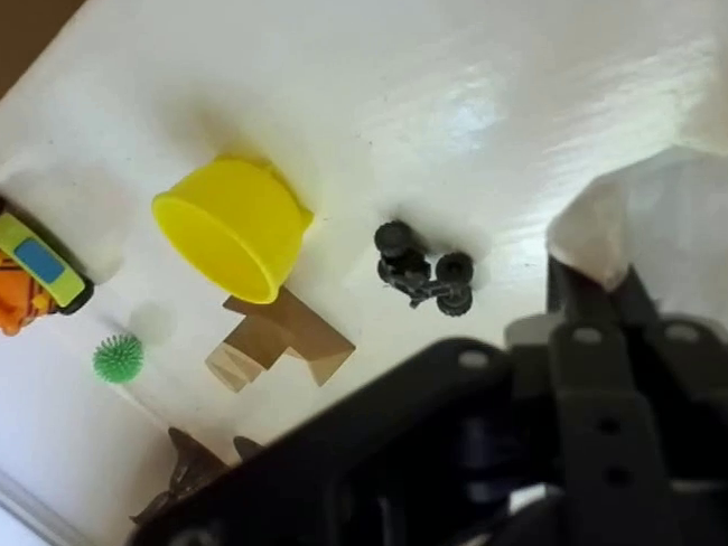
Could you work out how the yellow cup at (233, 219) must move to reach the green spiky ball at (119, 350), in terms of the camera's left/right, up/down and forward/back?
a: left by 18.4 centimeters / down by 11.8 centimeters / forward by 35.6 centimeters b: right by 18.4 centimeters / up by 11.8 centimeters / forward by 35.6 centimeters c: right by 18.4 centimeters / down by 11.8 centimeters / forward by 35.6 centimeters d: left by 18.4 centimeters / up by 11.8 centimeters / forward by 35.6 centimeters
Answer: a
Is the yellow cup narrower than 11 centimeters or not?
a: No b: Yes
Answer: b
